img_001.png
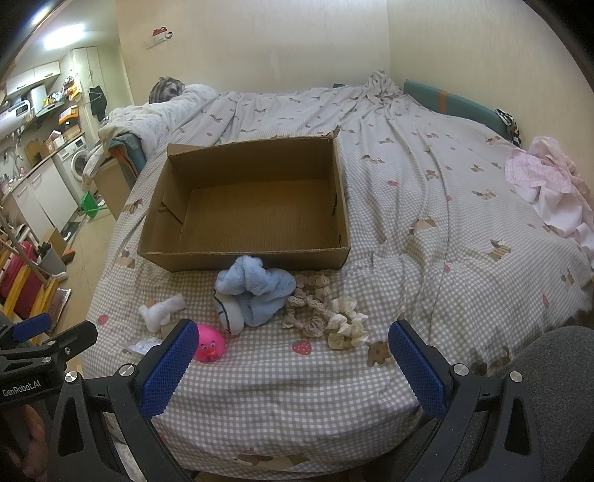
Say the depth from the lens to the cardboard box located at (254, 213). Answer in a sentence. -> The depth of the cardboard box located at (254, 213) is 15.2 inches.
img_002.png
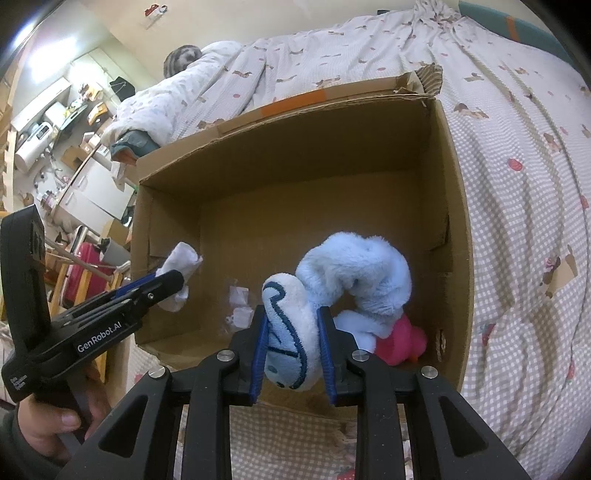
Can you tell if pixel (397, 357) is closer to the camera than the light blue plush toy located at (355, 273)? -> no
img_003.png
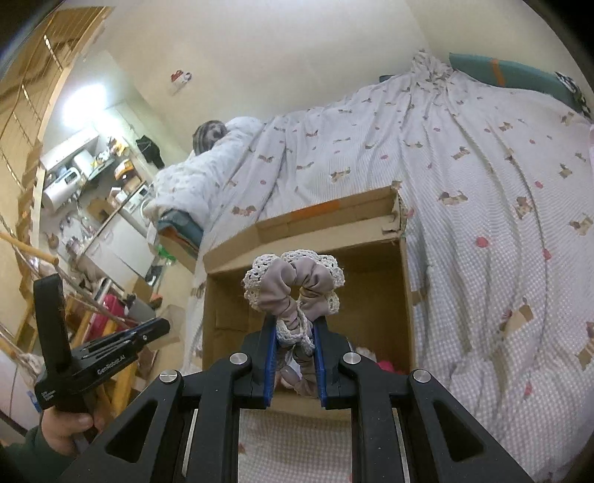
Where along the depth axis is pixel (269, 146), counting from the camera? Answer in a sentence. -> The image puts pixel (269, 146) at a depth of 35.7 inches.
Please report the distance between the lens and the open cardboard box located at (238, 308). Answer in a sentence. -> The open cardboard box located at (238, 308) appears at a camera distance of 15.2 inches.
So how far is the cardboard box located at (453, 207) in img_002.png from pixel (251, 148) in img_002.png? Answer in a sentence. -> The actual distance between the cardboard box located at (453, 207) in img_002.png and pixel (251, 148) in img_002.png is close to 5.8 inches.
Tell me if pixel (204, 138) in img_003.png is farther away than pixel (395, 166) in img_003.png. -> yes
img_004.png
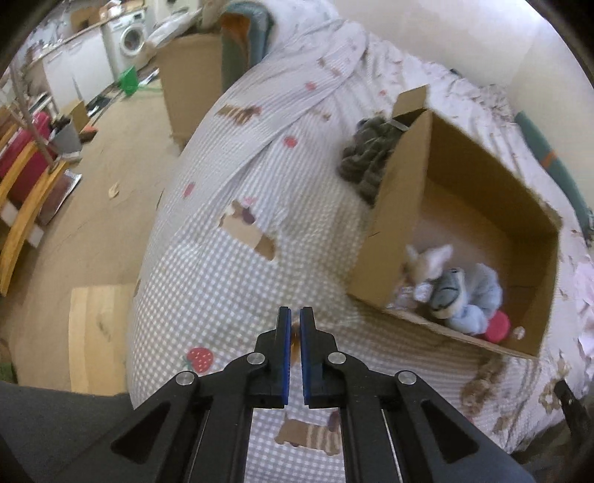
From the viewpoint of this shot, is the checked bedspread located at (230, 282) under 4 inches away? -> no
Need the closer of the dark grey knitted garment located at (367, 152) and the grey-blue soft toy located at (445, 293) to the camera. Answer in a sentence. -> Looking at the dark grey knitted garment located at (367, 152) and the grey-blue soft toy located at (445, 293), the camera sits closer to the grey-blue soft toy.
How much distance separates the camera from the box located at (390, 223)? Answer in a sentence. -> The box located at (390, 223) sits 7.0 inches from the camera.
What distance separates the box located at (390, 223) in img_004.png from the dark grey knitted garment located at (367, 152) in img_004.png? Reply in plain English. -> Straight-line distance, the box located at (390, 223) in img_004.png to the dark grey knitted garment located at (367, 152) in img_004.png: 5.4 inches.
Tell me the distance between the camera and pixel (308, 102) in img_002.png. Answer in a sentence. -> The camera is separated from pixel (308, 102) in img_002.png by 10.3 inches.
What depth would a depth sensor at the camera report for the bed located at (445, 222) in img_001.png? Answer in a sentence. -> The bed located at (445, 222) in img_001.png has a depth from the camera of 13.8 inches.
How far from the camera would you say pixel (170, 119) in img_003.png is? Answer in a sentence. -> From the lens, pixel (170, 119) in img_003.png is about 57.0 inches away.
